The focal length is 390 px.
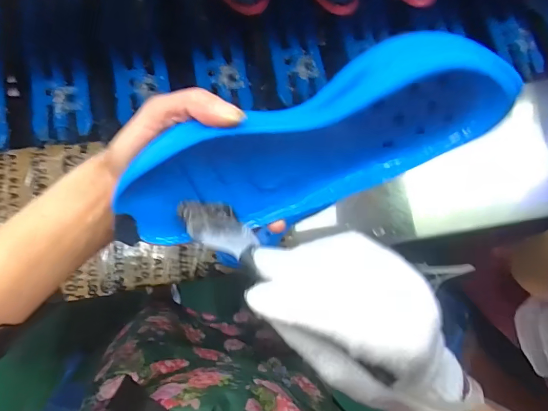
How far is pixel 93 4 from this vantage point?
25.80 inches

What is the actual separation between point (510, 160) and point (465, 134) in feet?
4.686

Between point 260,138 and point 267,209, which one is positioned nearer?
point 260,138

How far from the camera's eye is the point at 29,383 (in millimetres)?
1067

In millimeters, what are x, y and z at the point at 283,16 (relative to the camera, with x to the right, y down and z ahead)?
(18, -358, 728)

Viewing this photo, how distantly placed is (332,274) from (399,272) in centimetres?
4.0

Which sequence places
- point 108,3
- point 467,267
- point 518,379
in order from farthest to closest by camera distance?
point 518,379
point 108,3
point 467,267

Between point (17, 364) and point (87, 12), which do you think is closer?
point (87, 12)

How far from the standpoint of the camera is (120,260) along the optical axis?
590 millimetres

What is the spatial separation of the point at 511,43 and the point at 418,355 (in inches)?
29.78

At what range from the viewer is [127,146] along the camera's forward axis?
0.241 meters

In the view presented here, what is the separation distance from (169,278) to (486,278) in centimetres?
70.6

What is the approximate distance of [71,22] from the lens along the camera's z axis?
660mm

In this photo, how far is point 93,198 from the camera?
0.256 m

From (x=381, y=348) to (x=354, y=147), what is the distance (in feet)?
0.399

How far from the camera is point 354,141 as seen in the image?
250 mm

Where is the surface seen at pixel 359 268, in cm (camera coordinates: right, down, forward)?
(5.2, 3.8, 24.0)

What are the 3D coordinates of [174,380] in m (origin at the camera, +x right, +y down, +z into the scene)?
(-0.106, 0.186, 0.417)

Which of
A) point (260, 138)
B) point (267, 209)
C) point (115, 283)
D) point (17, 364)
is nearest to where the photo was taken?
point (260, 138)

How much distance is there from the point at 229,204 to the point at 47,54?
0.590 m

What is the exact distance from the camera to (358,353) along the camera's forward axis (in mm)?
213

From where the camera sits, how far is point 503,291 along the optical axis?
837 mm

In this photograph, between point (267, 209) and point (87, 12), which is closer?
point (267, 209)
